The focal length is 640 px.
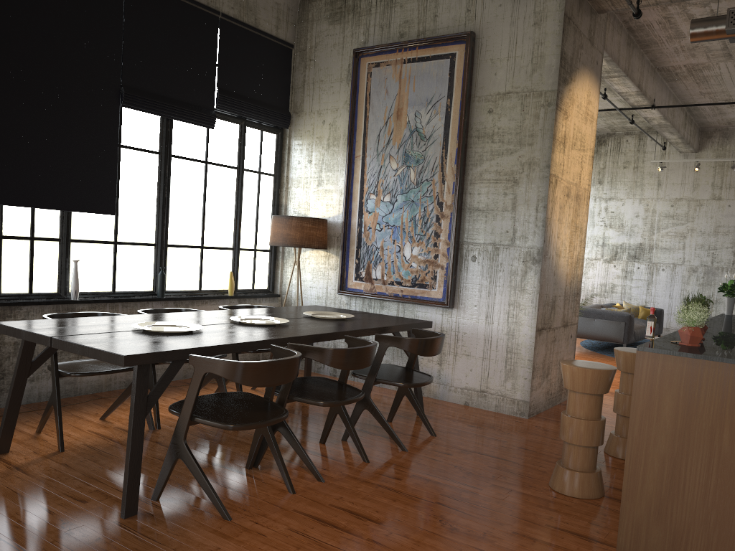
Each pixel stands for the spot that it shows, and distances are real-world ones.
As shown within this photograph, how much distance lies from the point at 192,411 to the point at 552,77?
16.6 feet

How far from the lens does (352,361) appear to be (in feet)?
15.4

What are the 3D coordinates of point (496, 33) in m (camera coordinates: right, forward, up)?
(1.42, 7.02, 2.90)

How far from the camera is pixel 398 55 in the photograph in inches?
302

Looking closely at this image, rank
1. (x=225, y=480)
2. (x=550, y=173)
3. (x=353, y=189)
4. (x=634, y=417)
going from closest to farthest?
(x=634, y=417), (x=225, y=480), (x=550, y=173), (x=353, y=189)

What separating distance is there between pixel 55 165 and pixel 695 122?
1438 centimetres

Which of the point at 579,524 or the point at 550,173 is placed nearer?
the point at 579,524

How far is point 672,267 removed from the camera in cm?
1626

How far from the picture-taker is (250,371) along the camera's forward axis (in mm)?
3884

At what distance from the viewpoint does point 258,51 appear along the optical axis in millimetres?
8165

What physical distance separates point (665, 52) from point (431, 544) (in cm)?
973

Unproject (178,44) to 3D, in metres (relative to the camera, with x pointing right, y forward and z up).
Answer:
(-2.13, 7.17, 2.83)

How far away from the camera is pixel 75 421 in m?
5.70

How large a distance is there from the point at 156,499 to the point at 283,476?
0.85m

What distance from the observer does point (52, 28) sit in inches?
237

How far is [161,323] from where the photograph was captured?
5068mm

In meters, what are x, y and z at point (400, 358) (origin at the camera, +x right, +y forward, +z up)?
(0.40, 7.83, -0.77)

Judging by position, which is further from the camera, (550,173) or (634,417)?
(550,173)

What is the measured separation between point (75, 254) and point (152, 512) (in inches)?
139

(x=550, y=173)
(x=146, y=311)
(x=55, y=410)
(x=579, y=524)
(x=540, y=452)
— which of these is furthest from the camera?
(x=550, y=173)

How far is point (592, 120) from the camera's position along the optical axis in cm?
772

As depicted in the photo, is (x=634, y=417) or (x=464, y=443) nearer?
(x=634, y=417)

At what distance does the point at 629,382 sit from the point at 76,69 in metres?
6.03
